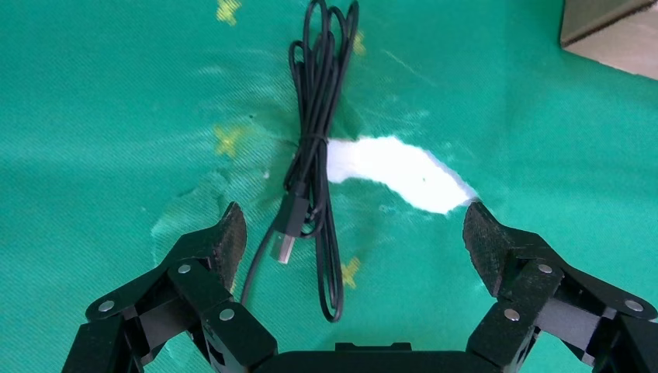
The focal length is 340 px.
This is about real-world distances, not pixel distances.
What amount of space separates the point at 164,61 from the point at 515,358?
177mm

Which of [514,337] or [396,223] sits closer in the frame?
[514,337]

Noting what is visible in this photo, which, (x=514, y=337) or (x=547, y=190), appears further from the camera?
(x=547, y=190)

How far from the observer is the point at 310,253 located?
17.3cm

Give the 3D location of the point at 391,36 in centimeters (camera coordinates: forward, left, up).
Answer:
(18.5, -3.3, 8.4)

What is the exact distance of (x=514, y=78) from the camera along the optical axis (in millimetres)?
203

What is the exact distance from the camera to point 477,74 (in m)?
0.197

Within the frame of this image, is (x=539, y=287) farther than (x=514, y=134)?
No

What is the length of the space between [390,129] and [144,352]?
5.76 inches

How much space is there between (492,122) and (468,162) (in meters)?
0.029

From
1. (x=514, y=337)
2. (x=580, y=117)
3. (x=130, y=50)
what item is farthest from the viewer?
(x=580, y=117)

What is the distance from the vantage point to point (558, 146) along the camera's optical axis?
0.210 metres

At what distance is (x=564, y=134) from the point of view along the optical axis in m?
0.211

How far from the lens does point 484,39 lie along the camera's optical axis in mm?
199

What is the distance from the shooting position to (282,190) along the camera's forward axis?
0.557 feet

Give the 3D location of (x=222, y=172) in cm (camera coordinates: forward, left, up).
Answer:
(16.4, 5.3, 0.9)

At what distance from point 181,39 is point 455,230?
0.174 meters

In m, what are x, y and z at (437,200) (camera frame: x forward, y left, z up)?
(0.189, -0.059, -0.006)

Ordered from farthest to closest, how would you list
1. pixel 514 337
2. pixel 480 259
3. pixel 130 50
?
1. pixel 130 50
2. pixel 480 259
3. pixel 514 337

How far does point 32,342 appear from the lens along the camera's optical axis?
148mm

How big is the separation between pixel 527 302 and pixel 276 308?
0.119 meters

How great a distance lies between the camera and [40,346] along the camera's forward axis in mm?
148

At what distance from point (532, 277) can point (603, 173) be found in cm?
17.7
